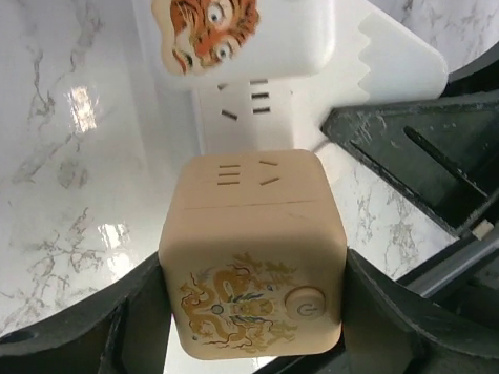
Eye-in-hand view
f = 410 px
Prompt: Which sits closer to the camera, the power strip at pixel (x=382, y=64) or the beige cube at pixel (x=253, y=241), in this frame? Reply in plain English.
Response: The nearer to the camera, of the power strip at pixel (x=382, y=64) and the beige cube at pixel (x=253, y=241), is the beige cube.

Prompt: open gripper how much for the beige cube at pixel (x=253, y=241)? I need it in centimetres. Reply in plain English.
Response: To fit around the beige cube at pixel (x=253, y=241), the fingers should spread 5.5cm.

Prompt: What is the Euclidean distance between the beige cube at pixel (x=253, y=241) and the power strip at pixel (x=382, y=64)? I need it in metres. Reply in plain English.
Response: In the real scene, the beige cube at pixel (x=253, y=241) and the power strip at pixel (x=382, y=64) are separated by 0.108m, point to point.

